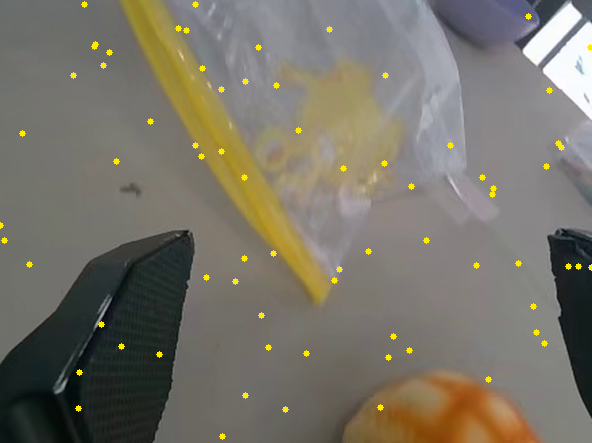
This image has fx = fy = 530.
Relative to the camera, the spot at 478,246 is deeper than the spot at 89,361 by 259 millimetres.
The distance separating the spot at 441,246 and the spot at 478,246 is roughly 36 millimetres.
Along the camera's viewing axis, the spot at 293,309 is 224 millimetres out.
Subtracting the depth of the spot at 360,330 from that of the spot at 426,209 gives 80 millimetres.
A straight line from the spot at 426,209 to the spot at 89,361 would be 272 millimetres long.
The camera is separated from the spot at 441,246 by 302 millimetres.
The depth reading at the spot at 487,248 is 328 millimetres.
